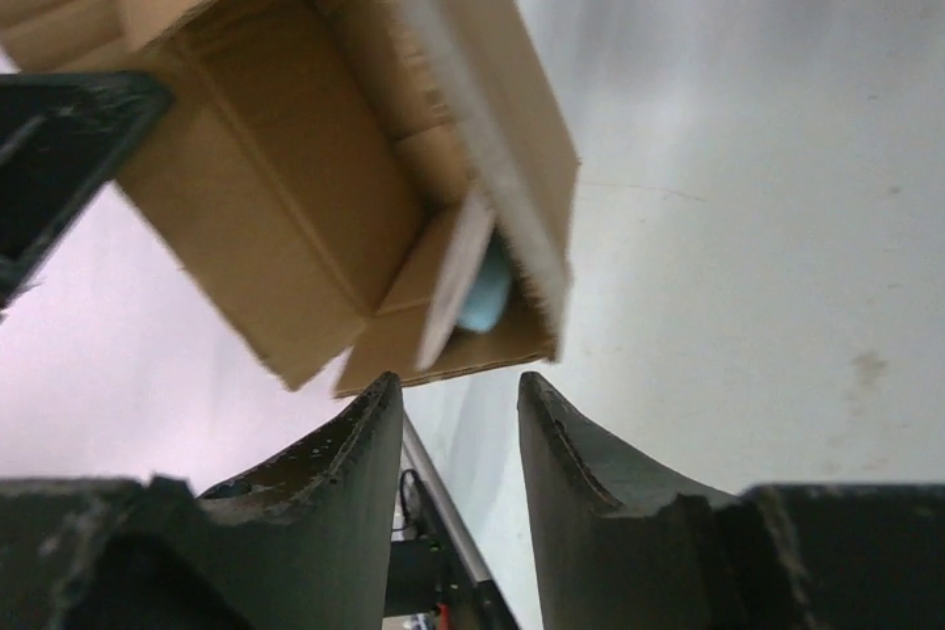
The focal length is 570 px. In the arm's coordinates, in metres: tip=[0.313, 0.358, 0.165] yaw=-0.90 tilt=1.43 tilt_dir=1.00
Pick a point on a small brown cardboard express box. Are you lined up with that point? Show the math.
Small brown cardboard express box: pixel (361, 105)
Spot straight below the gripper: (848, 414)
Error right in the picture ≈ -0.097 m
Error up in the picture ≈ 0.159 m
Picture right, in the arm's axes = (cos(yaw), sin(yaw)) = (cos(-0.90), sin(-0.90)) = (0.622, -0.783)
Picture up, in the arm's axes = (-sin(yaw), cos(yaw)) = (0.783, 0.622)
Move = error right * picture right + error up * picture up = -0.097 * (0.622, -0.783) + 0.159 * (0.783, 0.622) = (0.064, 0.175) m
Target = tip + move = (0.313, 0.358) + (0.064, 0.175) = (0.377, 0.533) m
Length of the move = sqrt(0.064^2 + 0.175^2) = 0.186 m
Lined up (within 0.02 m)? 0.186 >= 0.02, so no
